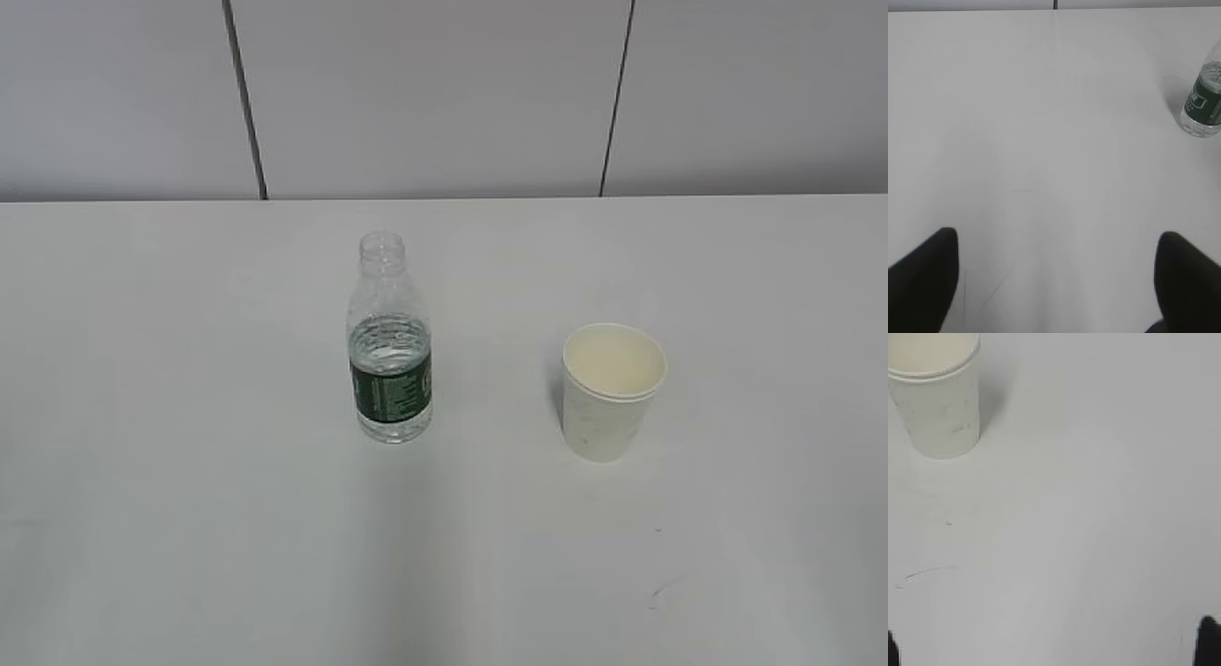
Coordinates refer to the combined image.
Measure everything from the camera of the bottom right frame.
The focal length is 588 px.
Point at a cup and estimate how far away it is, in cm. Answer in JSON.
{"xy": [931, 380], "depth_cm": 36.5}
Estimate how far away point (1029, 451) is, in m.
0.455
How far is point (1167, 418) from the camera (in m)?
0.475
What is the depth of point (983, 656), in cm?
35.9
